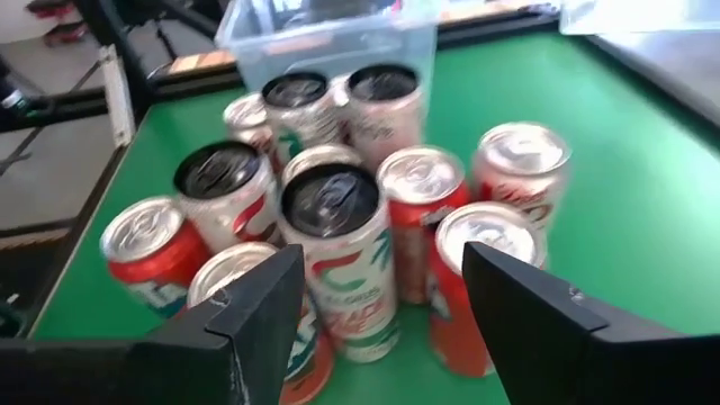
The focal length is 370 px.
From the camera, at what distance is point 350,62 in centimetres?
40.5

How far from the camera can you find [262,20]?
51.4 centimetres

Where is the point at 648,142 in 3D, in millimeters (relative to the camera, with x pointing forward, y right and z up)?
(404, 323, 66)

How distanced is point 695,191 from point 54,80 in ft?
11.041

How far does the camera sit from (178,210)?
249mm

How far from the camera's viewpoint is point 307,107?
260mm

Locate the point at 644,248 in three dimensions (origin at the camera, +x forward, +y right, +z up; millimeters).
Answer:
(316, 248, -40)

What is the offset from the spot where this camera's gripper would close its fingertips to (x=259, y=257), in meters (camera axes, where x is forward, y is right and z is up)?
(0.102, -0.068, -0.013)

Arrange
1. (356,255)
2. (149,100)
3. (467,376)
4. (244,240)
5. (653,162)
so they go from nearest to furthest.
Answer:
(356,255) → (244,240) → (467,376) → (653,162) → (149,100)

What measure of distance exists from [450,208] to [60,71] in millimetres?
3391

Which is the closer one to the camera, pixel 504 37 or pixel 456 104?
pixel 456 104

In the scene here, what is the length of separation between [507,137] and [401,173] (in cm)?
8.2

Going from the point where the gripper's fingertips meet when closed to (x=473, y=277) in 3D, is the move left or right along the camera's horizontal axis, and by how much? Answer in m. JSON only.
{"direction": "right", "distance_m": 0.020}

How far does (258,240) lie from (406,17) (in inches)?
11.12

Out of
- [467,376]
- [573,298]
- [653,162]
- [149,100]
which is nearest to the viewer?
[573,298]

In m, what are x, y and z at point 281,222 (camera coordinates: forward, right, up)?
(0.187, -0.039, -0.010)

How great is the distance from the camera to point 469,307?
19.4cm

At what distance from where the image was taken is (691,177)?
36.2 centimetres

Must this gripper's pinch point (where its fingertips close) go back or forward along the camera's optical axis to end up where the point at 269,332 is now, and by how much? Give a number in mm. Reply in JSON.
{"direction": "back", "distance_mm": 35}

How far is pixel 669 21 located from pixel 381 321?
0.459m

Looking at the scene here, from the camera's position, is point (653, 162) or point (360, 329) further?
point (653, 162)

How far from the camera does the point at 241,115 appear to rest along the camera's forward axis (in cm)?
32.4

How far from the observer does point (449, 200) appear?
0.226m

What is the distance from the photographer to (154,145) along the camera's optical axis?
53.1 centimetres

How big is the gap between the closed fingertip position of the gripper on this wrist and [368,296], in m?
0.109

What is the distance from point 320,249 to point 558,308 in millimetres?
124
